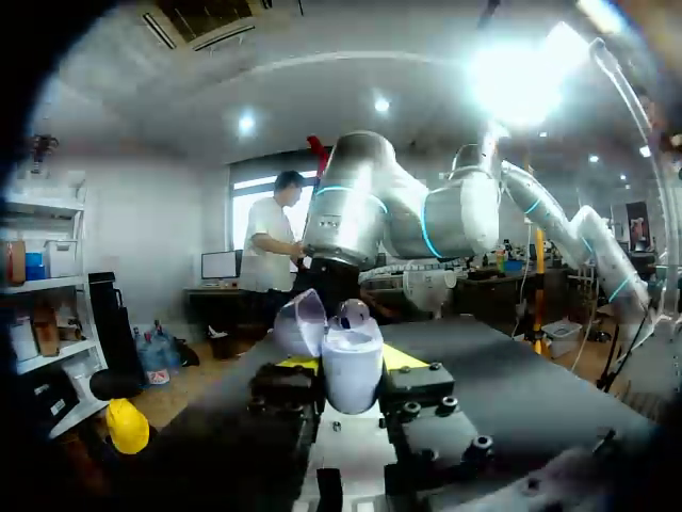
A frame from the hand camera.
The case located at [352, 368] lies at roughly 0.085 meters from the camera.
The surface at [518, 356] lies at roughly 0.337 meters from the camera.
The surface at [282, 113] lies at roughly 1.987 meters from the camera.
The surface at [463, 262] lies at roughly 1.757 meters from the camera.
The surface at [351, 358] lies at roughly 0.085 meters from the camera.
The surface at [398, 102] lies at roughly 1.988 meters from the camera.
